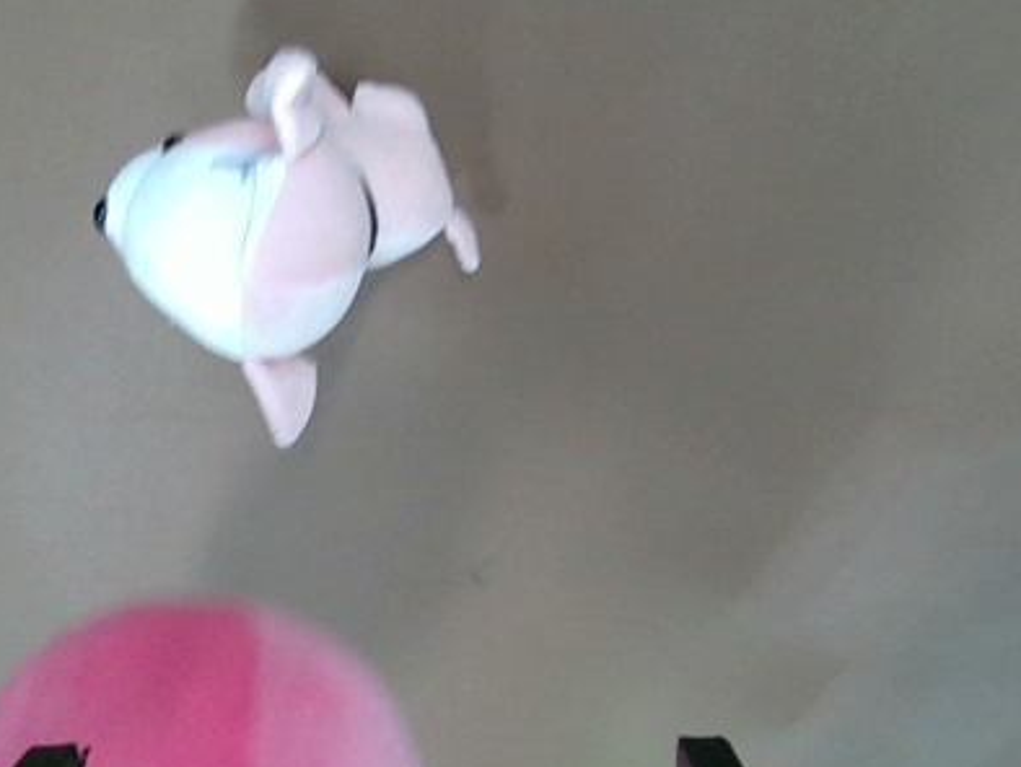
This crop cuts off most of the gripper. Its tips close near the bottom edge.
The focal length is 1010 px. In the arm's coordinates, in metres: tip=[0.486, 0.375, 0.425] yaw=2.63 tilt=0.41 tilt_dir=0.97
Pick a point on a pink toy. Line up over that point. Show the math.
Pink toy: pixel (247, 224)
Where the gripper would land: (445, 94)
Offset right in the image ≈ -0.075 m
Offset up in the image ≈ -0.011 m
Image right, in the arm's axes = (cos(yaw), sin(yaw)) = (cos(2.63), sin(2.63)) = (-0.872, 0.490)
Image up, in the arm's axes = (-sin(yaw), cos(yaw)) = (-0.490, -0.872)
Move = offset right × image right + offset up × image up = -0.075 × (-0.872, 0.490) + (-0.011) × (-0.490, -0.872) = (0.071, -0.027) m
New position = tip + move = (0.486, 0.375) + (0.071, -0.027) = (0.557, 0.348) m
Distance to move = √(0.071² + (-0.027)²) = 0.076 m
Already lined up (within 0.02 m)? 0.076 ≥ 0.02, so no
